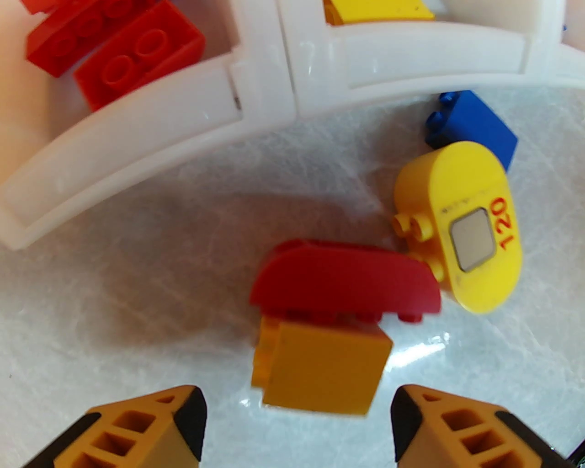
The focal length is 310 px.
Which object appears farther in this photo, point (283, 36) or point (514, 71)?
point (514, 71)

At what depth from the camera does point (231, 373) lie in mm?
123

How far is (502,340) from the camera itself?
0.432ft

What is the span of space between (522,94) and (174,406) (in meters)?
0.218

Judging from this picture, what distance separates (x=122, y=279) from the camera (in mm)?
116

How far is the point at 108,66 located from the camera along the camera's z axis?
0.083 meters

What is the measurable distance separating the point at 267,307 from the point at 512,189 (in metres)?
0.134

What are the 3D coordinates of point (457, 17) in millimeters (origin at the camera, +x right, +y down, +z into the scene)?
(89, -122, 106)

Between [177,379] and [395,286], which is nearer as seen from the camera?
[395,286]

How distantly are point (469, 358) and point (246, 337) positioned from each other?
0.374 ft

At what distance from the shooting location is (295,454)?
0.130 m

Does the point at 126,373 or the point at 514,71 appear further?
the point at 126,373

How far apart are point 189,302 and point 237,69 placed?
0.090 m

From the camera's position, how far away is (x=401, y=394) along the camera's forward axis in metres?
0.083

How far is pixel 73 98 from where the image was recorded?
4.06 inches

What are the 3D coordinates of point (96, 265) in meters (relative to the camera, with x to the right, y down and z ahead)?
(-0.086, 0.009, 0.114)

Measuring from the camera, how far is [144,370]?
0.395 ft

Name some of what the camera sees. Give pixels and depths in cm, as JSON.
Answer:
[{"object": "blue brick", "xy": [475, 123], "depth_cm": 10.3}, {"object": "yellow square brick", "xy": [322, 365], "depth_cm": 9.2}]
